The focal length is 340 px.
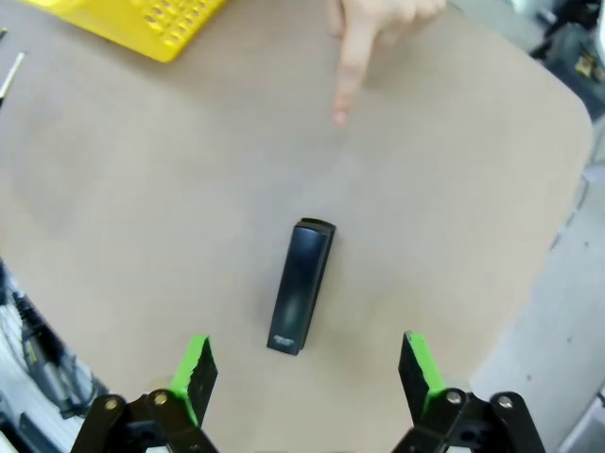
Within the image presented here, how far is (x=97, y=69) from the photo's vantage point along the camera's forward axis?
1.176ft

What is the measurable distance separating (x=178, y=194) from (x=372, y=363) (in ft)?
0.83

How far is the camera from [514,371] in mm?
1116

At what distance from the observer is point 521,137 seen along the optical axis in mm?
293

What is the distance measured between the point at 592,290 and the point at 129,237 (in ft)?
5.30

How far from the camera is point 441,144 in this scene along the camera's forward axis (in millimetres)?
303

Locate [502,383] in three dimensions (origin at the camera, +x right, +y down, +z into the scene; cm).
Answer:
(79.9, 59.1, 112.2)

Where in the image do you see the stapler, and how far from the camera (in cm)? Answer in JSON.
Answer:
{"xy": [301, 286], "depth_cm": 26.6}

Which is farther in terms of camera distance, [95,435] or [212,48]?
[212,48]

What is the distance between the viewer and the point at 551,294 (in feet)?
3.62

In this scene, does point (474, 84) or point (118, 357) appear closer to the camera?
point (474, 84)

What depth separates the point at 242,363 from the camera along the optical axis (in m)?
0.32

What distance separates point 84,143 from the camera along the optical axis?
0.35 metres

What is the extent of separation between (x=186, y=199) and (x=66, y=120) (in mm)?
230

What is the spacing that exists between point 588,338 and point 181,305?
1.59 m

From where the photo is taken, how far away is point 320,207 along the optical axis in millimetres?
315

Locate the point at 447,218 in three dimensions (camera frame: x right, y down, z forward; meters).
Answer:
(0.135, -0.016, 0.301)

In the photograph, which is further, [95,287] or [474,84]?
[95,287]
